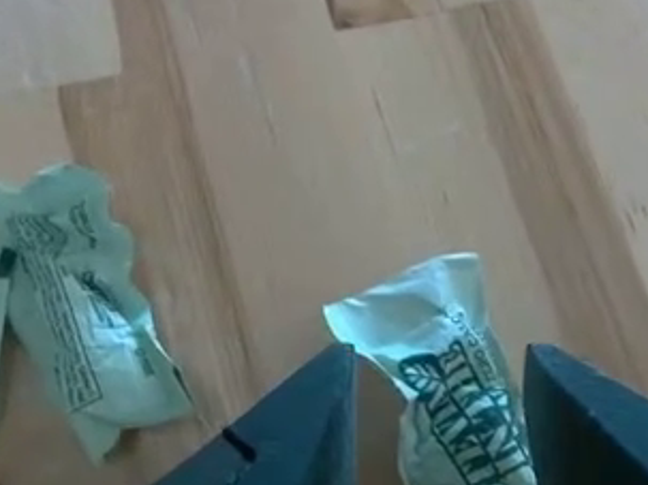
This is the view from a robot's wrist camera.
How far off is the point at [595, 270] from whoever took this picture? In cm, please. 12.9 cm
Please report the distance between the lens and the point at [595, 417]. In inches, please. 3.1 in
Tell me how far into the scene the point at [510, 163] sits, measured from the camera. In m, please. 0.137 m
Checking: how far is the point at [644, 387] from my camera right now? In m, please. 0.121 m
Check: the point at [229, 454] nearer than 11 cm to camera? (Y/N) Y
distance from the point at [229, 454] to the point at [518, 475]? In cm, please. 6.0 cm
